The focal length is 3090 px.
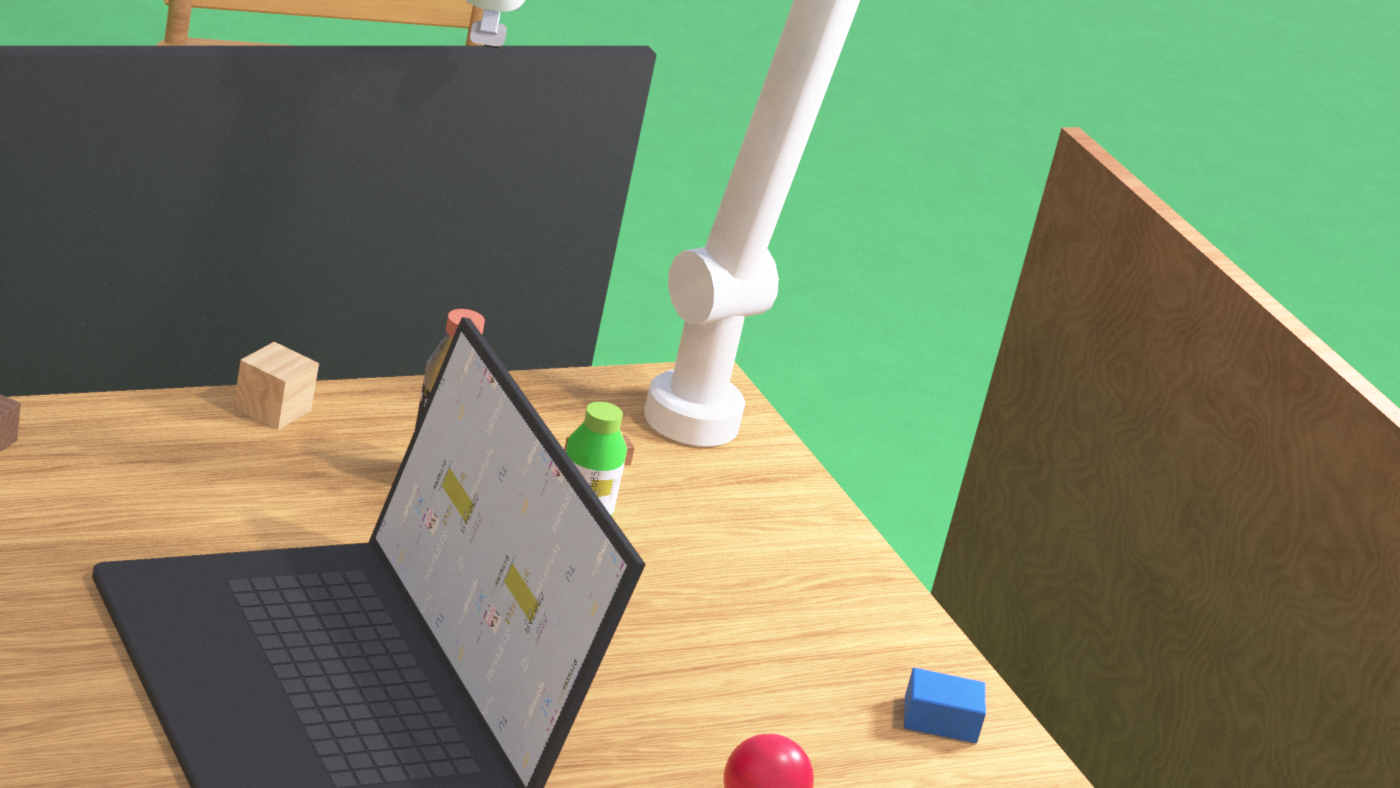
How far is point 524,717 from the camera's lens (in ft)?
7.347

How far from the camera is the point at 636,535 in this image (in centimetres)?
259.3

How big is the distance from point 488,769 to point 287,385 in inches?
19.53

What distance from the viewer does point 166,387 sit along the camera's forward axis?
2.993 meters

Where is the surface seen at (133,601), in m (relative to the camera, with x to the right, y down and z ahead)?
(-0.429, 0.157, 2.343)

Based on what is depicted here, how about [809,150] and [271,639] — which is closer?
[271,639]

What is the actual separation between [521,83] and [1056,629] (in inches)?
29.08

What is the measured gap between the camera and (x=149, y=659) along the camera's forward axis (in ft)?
7.488

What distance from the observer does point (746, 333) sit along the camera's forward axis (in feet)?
14.613

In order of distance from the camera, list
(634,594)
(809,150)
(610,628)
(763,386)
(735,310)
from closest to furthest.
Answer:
(610,628), (634,594), (735,310), (763,386), (809,150)

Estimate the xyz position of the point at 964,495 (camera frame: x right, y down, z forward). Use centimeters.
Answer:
(26.7, 10.3, 312.6)

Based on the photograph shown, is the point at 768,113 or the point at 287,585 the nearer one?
the point at 287,585

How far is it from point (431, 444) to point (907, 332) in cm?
221.0

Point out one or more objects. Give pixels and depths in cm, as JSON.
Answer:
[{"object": "laptop", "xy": [396, 616], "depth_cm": 239.6}]

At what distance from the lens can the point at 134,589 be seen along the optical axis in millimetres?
2357

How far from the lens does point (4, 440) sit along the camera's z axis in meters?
2.507

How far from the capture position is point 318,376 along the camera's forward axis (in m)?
3.063

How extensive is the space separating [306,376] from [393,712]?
44.2 cm
